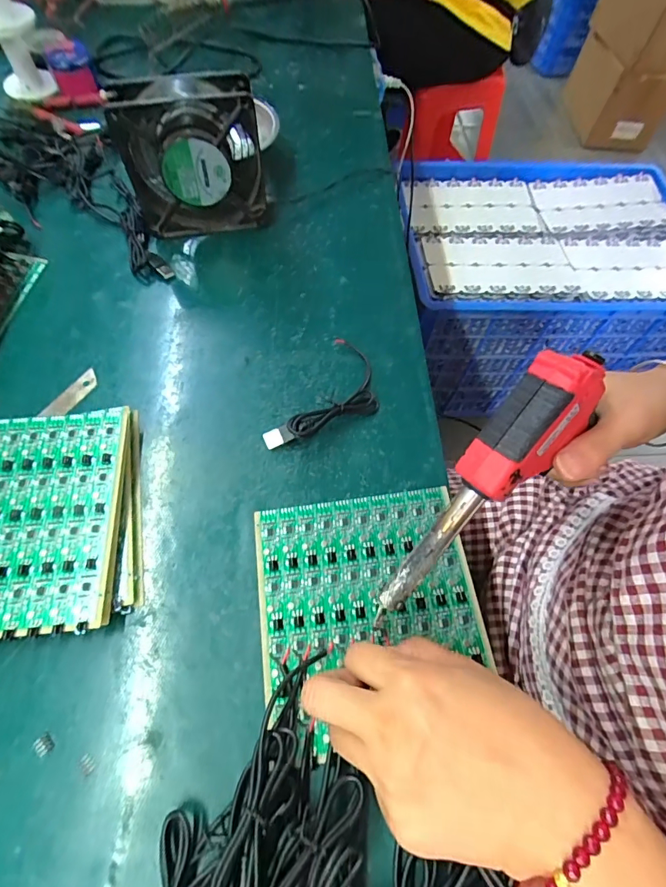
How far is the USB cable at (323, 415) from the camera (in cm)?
35.2
